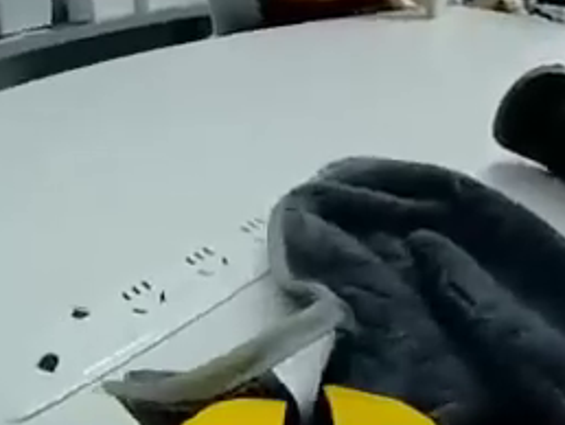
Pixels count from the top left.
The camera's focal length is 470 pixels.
Check if the point at (3, 66) is closer to camera than the point at (231, 419).
No
What's the camera's distance to the point at (233, 44), in millimetres?
825 millimetres
What is the distance between the camera and the point at (362, 115), in millimetres?
451 millimetres
From the point at (38, 314), how far is the point at (362, 115), in millimetres?
351 millimetres
Compare the depth of the point at (274, 130) and the point at (38, 314); which is closer to the camera?
The point at (38, 314)
What is the depth value of the point at (202, 307), in millimetres?
215 millimetres
Please give distance of the point at (231, 419) from the point at (233, 44). Answer in millimetres.
817 millimetres
